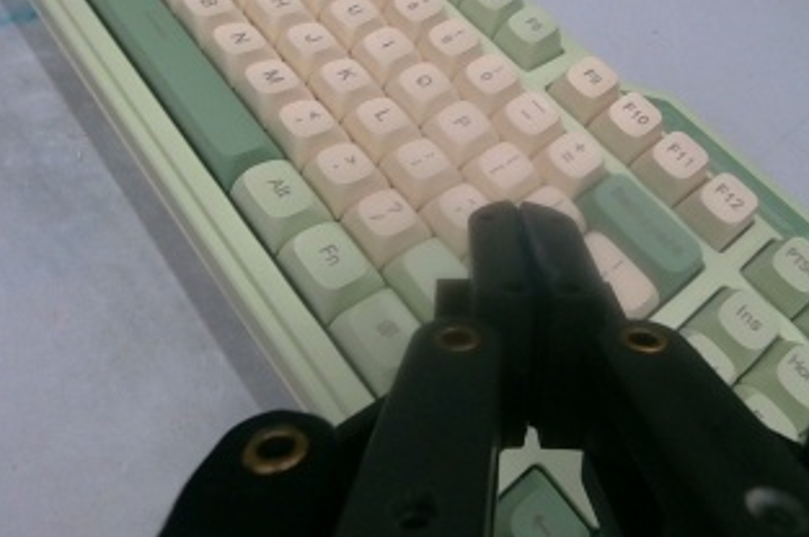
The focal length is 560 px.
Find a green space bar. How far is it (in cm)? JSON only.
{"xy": [226, 132], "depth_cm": 14.9}
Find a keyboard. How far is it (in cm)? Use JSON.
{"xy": [342, 86], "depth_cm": 16.5}
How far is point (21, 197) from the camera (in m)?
0.16
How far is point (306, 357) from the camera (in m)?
0.13
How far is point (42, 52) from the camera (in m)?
0.19
